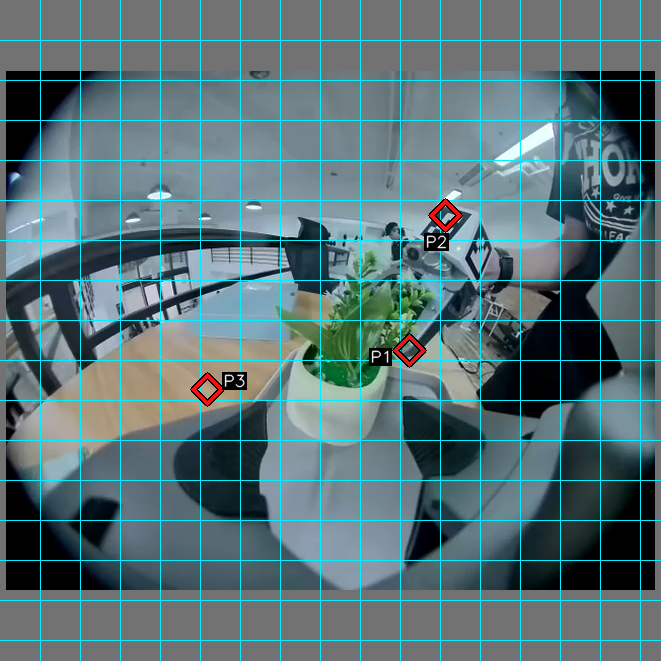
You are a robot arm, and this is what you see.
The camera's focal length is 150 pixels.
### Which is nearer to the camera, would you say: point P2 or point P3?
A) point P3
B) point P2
B

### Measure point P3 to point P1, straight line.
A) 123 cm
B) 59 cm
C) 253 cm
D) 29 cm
D

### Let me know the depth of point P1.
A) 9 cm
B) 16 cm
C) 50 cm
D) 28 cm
B

